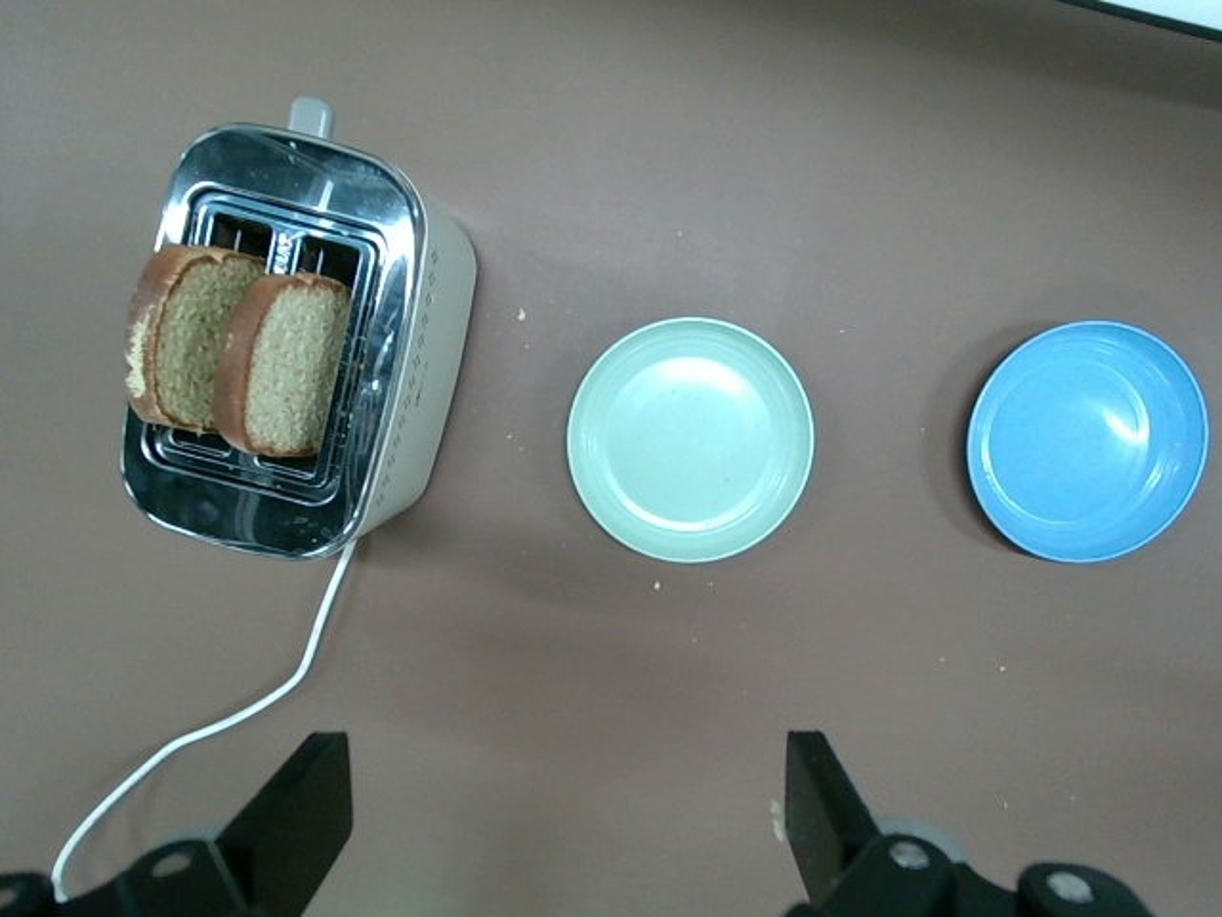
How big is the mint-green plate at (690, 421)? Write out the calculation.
Actual span ≈ 19.9 cm
Edge pixels: (568, 439), (814, 439)
Span in the image = 814 - 568 = 246 px
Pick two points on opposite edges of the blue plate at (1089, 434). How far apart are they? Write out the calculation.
Actual span ≈ 19.7 cm
Edge pixels: (1088, 321), (1088, 560)
Span in the image = 560 - 321 = 239 px
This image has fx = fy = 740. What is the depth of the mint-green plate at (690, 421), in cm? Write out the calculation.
Depth = focal length × actual span / span in the image = 740 × 19.9 / 246 = 59.9 cm
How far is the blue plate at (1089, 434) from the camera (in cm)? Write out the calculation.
Depth = focal length × actual span / span in the image = 740 × 19.7 / 239 = 61.0 cm
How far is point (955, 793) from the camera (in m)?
0.659
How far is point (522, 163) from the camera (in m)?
0.595
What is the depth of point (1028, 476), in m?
0.613
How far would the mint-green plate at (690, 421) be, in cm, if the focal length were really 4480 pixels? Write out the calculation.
Depth = focal length × actual span / span in the image = 4480 × 19.9 / 246 = 362.4 cm
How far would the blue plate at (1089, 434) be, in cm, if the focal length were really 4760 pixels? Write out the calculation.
Depth = focal length × actual span / span in the image = 4760 × 19.7 / 239 = 392.4 cm
